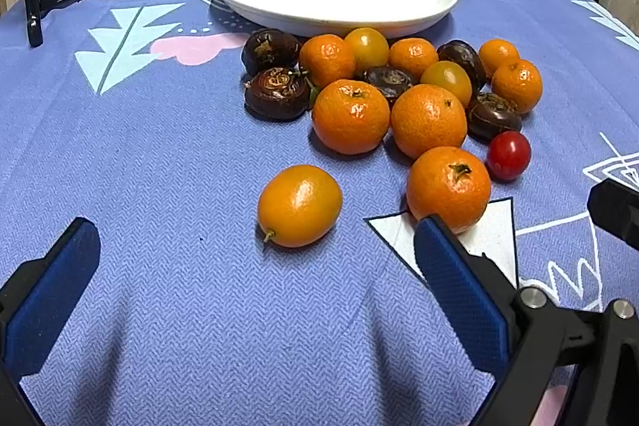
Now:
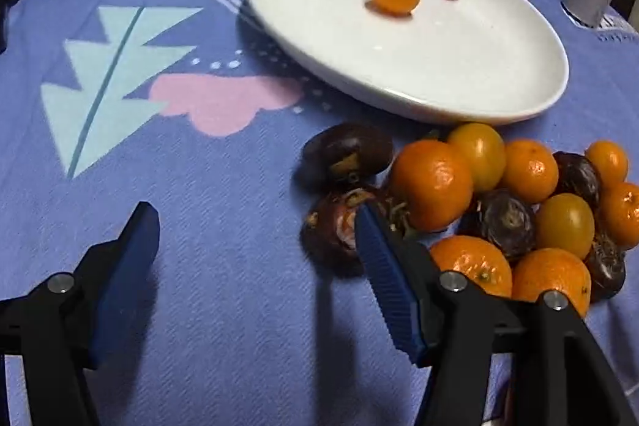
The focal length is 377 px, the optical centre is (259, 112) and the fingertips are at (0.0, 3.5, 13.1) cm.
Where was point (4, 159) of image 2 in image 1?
[50, 95]
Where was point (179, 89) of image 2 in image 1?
[169, 45]
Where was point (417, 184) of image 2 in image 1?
[311, 56]
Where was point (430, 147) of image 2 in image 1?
[321, 37]
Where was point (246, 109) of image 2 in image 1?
[213, 50]
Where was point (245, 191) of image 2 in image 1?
[211, 88]
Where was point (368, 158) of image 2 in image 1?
[279, 46]
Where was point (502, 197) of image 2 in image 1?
[388, 69]
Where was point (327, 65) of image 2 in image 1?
[259, 9]
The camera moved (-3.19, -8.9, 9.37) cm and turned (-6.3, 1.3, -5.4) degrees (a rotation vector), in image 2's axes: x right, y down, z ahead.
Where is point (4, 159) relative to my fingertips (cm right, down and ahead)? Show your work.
Match in image 1: (50, 95)
Lens distortion: too large to triangulate
Depth by eye ≈ 18.0 cm
Right of the camera ≈ -14.7 cm
Down from the camera ≈ 2.7 cm
Offset = (right, down, depth) - fingertips = (-14.7, 2.7, 18.0) - (0.0, 3.5, 13.1) = (-14.7, -0.8, 4.9) cm
If I closed now, would that point be between the fingertips? no
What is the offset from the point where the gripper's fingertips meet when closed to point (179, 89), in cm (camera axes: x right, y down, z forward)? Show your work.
Match in image 1: (169, 45)
Lens distortion: small
Corrected for the turn = (169, 45) rotated by (6.3, -1.3, 5.4) degrees = (166, -8)
Disparity in y = -8 - 89 = -97 px
Pixels from centre = -8 - 112 = -120 px
Depth = (focal length * move down - pixels from centre * move ahead) / disparity = (377 * (-8.9) - (-120) * 9.37) / (-97) = (-3355.3 - (-1124.4)) / (-97) = -2230.9 / (-97) = 23.0 cm
Right of the camera = (x - centre x) * depth / focal length = (179 - 259) * 23.0 / 377 = -4.9 cm
Down from the camera = (y - centre y) * depth / focal length = (89 - 112) * 23.0 / 377 = -1.4 cm
Offset = (right, down, depth) - fingertips = (-4.9, -1.4, 23.0) - (0.0, 3.5, 13.1) = (-4.9, -4.9, 9.9) cm
If I closed now, would that point be between the fingertips? no
